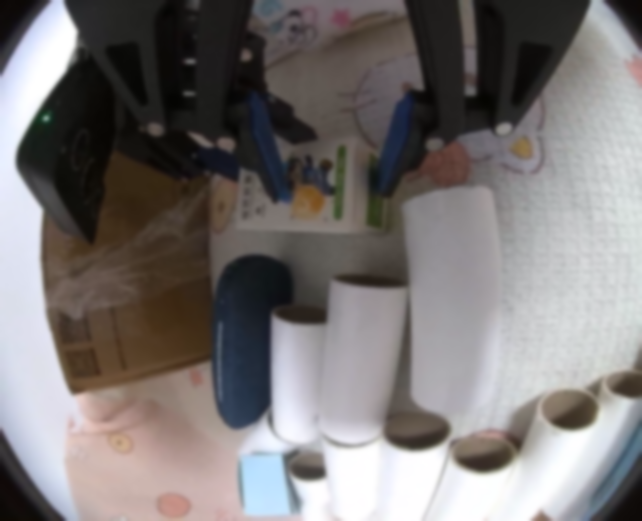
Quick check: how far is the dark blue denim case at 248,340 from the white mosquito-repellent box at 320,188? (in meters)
~0.107m
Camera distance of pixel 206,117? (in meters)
0.062m, roughly.
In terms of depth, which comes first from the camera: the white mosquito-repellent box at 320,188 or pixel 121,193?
The white mosquito-repellent box at 320,188 is closer to the camera.
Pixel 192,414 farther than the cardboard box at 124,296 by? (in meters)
Close to 0.164m.
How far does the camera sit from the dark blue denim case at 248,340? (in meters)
About 0.150m.
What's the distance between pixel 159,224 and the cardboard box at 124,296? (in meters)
About 0.081m.
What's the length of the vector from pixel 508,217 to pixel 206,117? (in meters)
Somewhere around 0.136m.
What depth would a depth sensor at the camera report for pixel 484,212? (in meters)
Roughly 0.083m.
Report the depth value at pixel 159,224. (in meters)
Depth: 0.208m.
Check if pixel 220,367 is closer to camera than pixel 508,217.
no
